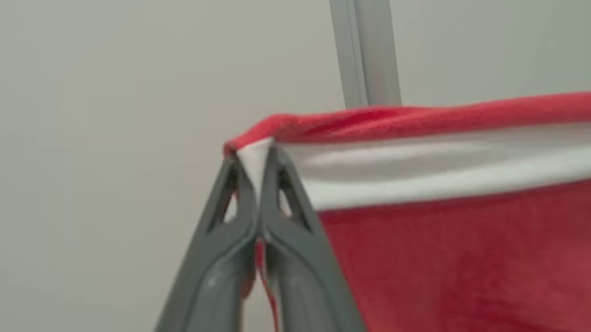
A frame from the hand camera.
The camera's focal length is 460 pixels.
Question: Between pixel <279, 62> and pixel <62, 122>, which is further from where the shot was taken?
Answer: Pixel <279, 62>.

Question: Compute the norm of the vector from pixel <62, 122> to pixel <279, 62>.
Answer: 17.6 cm.

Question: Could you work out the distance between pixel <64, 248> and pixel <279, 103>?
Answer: 19.9 cm.

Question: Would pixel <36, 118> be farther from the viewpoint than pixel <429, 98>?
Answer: No.

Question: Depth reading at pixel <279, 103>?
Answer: 39.8 cm.

